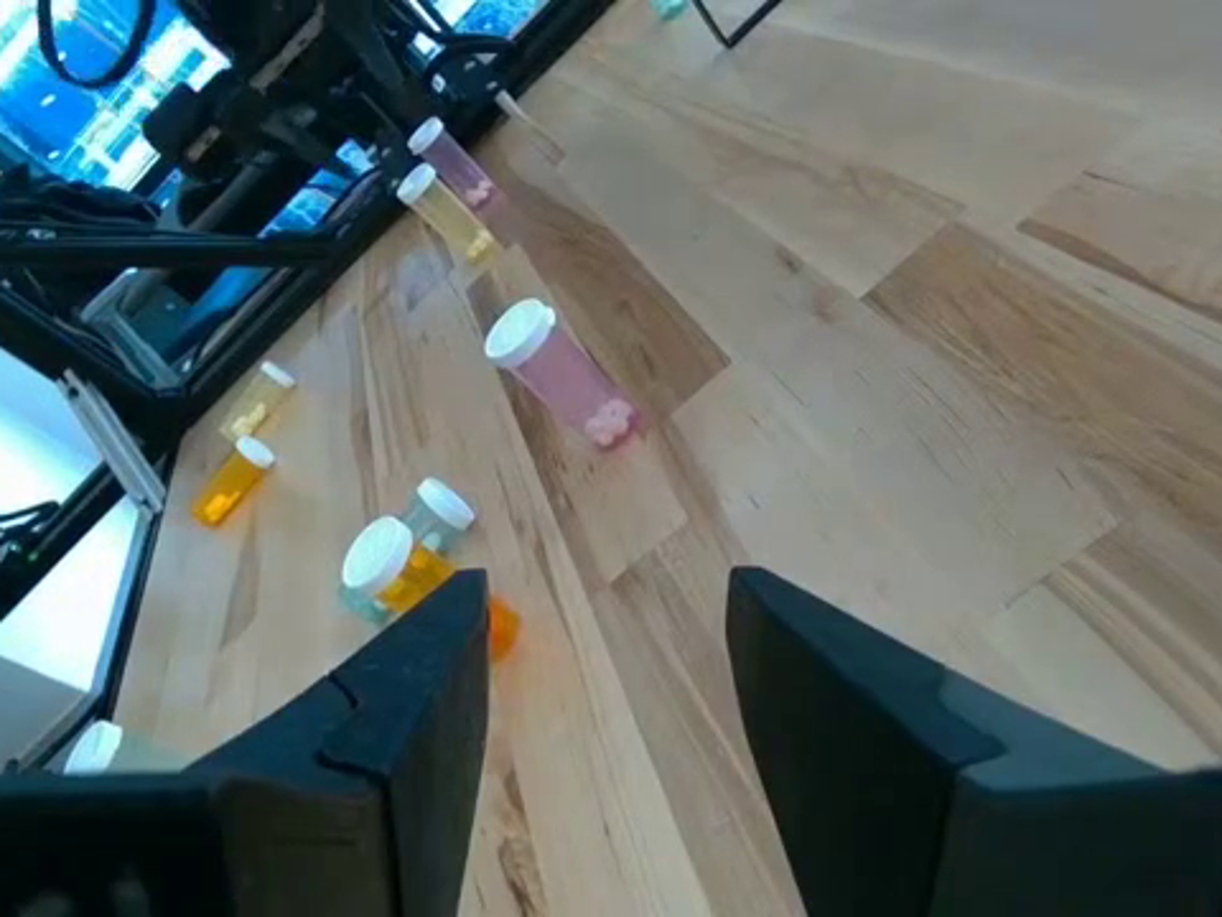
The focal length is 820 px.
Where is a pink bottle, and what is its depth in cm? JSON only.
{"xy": [530, 345], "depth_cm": 28.5}
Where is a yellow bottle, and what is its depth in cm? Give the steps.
Location: (240, 472)
Endpoints: (203, 520), (262, 444)
Size in pixels = √((262 - 203)² + (520 - 444)²) = 96 px
Real size ≈ 6.6 cm
Depth = focal length · real size / size in pixels = 820 · 6.6 / 96 = 56.4 cm
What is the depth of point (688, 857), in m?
0.204
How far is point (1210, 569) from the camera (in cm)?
16.6
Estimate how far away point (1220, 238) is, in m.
0.204
